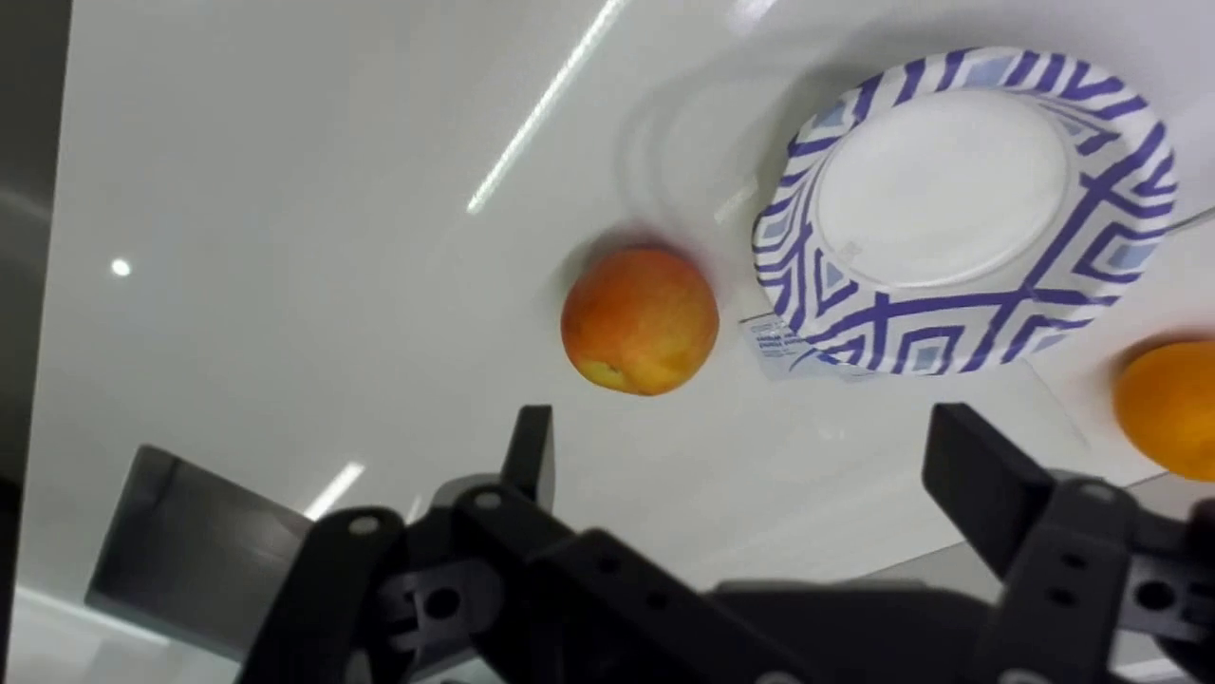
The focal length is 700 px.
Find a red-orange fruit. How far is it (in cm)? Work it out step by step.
Location: (642, 320)
Edges: (564, 304), (717, 334)
Size in the image = √((717 − 564)² + (334 − 304)²) = 156 px
Real size ≈ 7.9 cm
Distance from the camera = focal length × real size ÷ size in the image = 700 × 7.9 ÷ 156 = 35.4 cm
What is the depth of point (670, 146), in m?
0.318
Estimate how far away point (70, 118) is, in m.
0.371
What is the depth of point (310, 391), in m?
0.519
